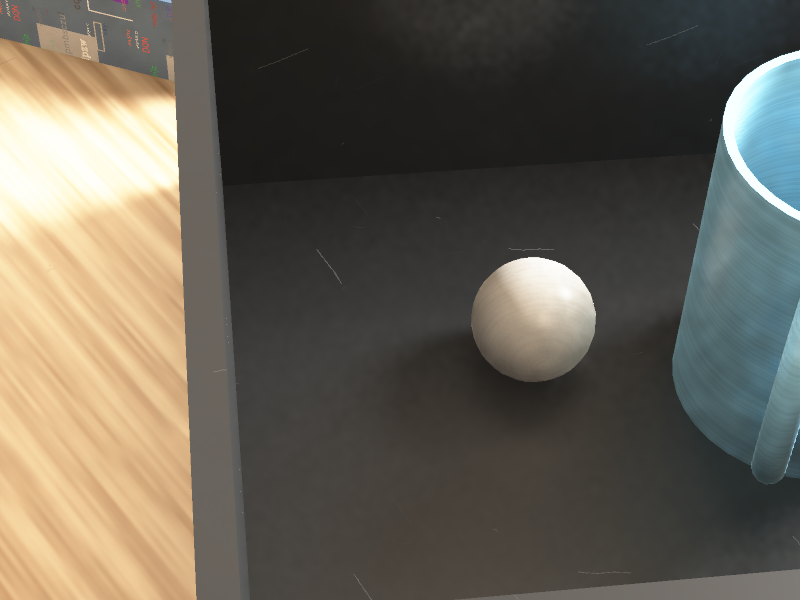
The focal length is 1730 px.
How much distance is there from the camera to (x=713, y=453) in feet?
1.787

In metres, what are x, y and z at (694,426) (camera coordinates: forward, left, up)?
(0.552, -0.094, -0.040)

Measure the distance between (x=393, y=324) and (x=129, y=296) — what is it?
9.1 centimetres

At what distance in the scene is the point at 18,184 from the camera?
0.624 meters

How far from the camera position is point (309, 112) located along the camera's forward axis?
600 mm

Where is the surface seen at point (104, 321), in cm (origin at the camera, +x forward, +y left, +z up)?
(58.1, 9.9, -0.7)

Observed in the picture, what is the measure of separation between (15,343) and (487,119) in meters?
0.181

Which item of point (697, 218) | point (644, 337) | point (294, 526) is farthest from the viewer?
point (697, 218)

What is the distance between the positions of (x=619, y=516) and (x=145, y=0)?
262mm

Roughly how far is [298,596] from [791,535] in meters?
0.150

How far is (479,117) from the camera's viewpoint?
0.611 meters

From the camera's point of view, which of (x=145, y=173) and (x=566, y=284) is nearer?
(x=566, y=284)

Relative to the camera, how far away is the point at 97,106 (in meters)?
0.653

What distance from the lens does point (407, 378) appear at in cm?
56.3

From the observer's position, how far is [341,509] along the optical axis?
1.731 ft

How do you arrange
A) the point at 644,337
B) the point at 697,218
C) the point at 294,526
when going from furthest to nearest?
the point at 697,218 > the point at 644,337 > the point at 294,526

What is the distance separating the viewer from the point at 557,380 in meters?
0.563

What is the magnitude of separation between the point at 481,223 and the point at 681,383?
0.099m

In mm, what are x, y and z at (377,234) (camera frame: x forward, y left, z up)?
(606, 8, 23)

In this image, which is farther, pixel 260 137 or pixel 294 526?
pixel 260 137

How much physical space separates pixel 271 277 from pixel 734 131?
0.170 metres

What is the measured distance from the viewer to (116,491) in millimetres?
534
